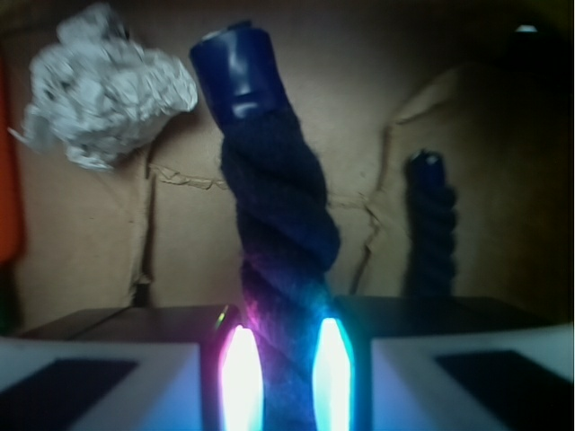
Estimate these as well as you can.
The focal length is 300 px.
Input: Camera-to-point column 166, row 190 range? Reply in plain English.
Output: In this image, the depth of point column 166, row 190 is roughly 4.5 inches.
Input: what is distance of point column 393, row 53 to the camera
Reply in plain English.
Output: In this image, the depth of point column 393, row 53 is roughly 4.3 inches.
Input: What's the depth of point column 159, row 299 in this frame? Reply in plain English.
Output: The z-distance from the camera to point column 159, row 299 is 4.7 inches.
Input: Please report the distance between the lens and point column 181, row 44. Reply in plain English.
Output: Looking through the camera, point column 181, row 44 is about 4.2 inches away.
Input: In the actual world, point column 393, row 53 is how far from point column 181, row 44? Reply in plain English.
Output: distance from point column 393, row 53 to point column 181, row 44 is roughly 3.1 inches
Input: Estimate depth: point column 205, row 295. Reply in plain English.
Output: From where the picture was taken, point column 205, row 295 is about 4.7 inches away.
